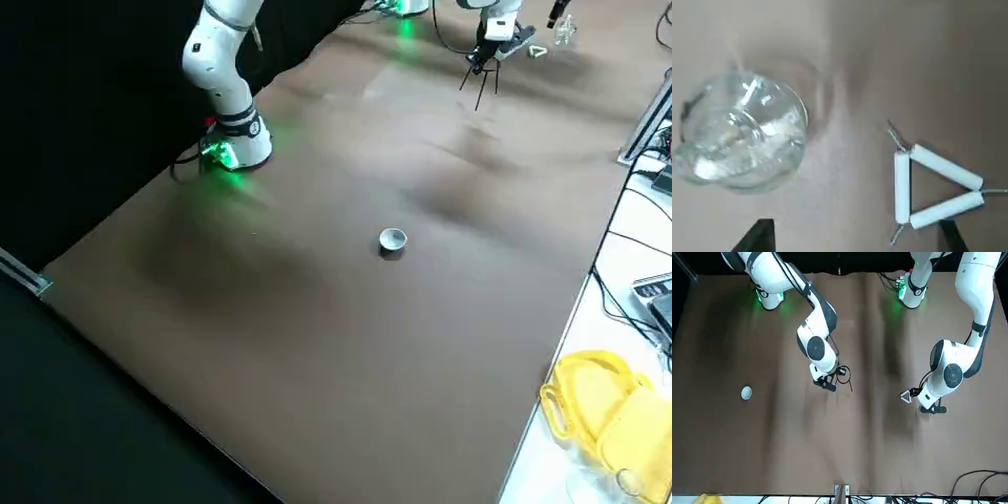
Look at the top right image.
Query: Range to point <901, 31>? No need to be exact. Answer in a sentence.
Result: In camera coordinates, point <901, 31> has a depth of 21 centimetres.
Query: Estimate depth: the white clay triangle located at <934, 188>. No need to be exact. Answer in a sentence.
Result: From where the picture was taken, the white clay triangle located at <934, 188> is about 24 centimetres away.
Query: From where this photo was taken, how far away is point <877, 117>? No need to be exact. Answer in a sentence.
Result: Point <877, 117> sits 23 centimetres from the camera.
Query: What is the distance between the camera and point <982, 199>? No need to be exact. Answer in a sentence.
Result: Seen from the camera, point <982, 199> lies at a depth of 23 centimetres.
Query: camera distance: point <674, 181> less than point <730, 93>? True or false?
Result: False.
